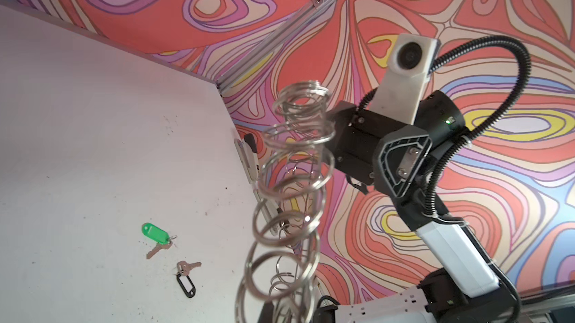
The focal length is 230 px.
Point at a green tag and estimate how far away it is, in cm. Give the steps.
Pixel: (151, 230)
Edges: (142, 226), (168, 241)
Apparent size = sqrt((168 - 142)^2 + (241 - 226)^2) = 30 px
Real size ≈ 4.9 cm
Depth = focal length * real size / apparent size = 230 * 4.9 / 30 = 37.6 cm
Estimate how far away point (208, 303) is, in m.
0.430
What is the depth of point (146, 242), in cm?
37.7
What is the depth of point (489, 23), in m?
0.596
